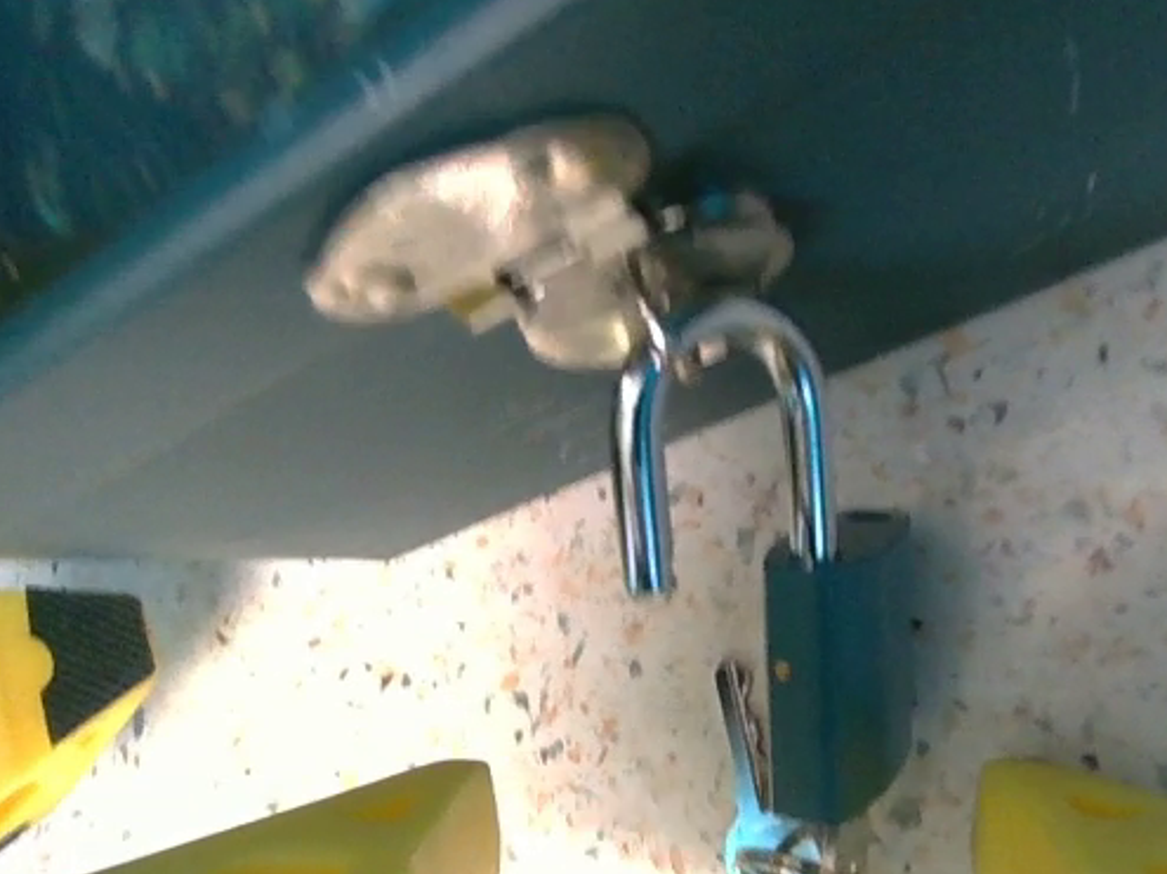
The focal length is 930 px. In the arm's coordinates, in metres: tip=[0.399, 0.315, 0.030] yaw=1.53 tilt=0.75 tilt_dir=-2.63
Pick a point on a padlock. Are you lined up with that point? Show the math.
Padlock: pixel (840, 667)
Where the gripper would land if lowered straight down: (783, 785)
Error right in the picture ~ 0.013 m
Error up in the picture ~ 0.015 m
Picture right, in the arm's axes = (cos(yaw), sin(yaw)) = (cos(1.53), sin(1.53)) = (0.041, 0.999)
Picture up, in the arm's axes = (-sin(yaw), cos(yaw)) = (-0.999, 0.041)
Move = error right * picture right + error up * picture up = 0.013 * (0.041, 0.999) + 0.015 * (-0.999, 0.041) = (-0.014, 0.014) m
New position = tip + move = (0.399, 0.315) + (-0.014, 0.014) = (0.385, 0.329) m
Length of the move = sqrt((-0.014)**2 + 0.014**2) = 0.01980 m
Lined up (within 0.02 m)? 0.01980 < 0.02, so yes
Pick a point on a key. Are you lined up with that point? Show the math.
Key: pixel (776, 861)
Where the gripper would land if lowered straight down: (783, 785)
Error right in the picture ~ -0.001 m
Error up in the picture ~ -0.008 m
Picture right, in the arm's axes = (cos(yaw), sin(yaw)) = (cos(1.53), sin(1.53)) = (0.041, 0.999)
Picture up, in the arm's axes = (-sin(yaw), cos(yaw)) = (-0.999, 0.041)
Move = error right * picture right + error up * picture up = -0.001 * (0.041, 0.999) + (-0.008) * (-0.999, 0.041) = (0.008, -0.001) m
New position = tip + move = (0.399, 0.315) + (0.008, -0.001) = (0.407, 0.314) m
Length of the move = sqrt(0.008**2 + (-0.001)**2) = 0.008 m
Lined up (within 0.02 m)? 0.008 < 0.02, so yes
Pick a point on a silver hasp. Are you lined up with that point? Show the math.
Silver hasp: pixel (493, 255)
Where the gripper would land if lowered straight down: (783, 785)
Error right in the picture ~ 0.006 m, ignoring height (the point only appears left of the landing spot because of the viewpoint)
Error up in the picture ~ 0.041 m
Picture right, in the arm's axes = (cos(yaw), sin(yaw)) = (cos(1.53), sin(1.53)) = (0.041, 0.999)
Picture up, in the arm's axes = (-sin(yaw), cos(yaw)) = (-0.999, 0.041)
Move = error right * picture right + error up * picture up = 0.006 * (0.041, 0.999) + 0.041 * (-0.999, 0.041) = (-0.041, 0.008) m
New position = tip + move = (0.399, 0.315) + (-0.041, 0.008) = (0.358, 0.323) m
Length of the move = sqrt((-0.041)**2 + 0.008**2) = 0.042 m
Lined up (within 0.02 m)? 0.042 >= 0.02, so no
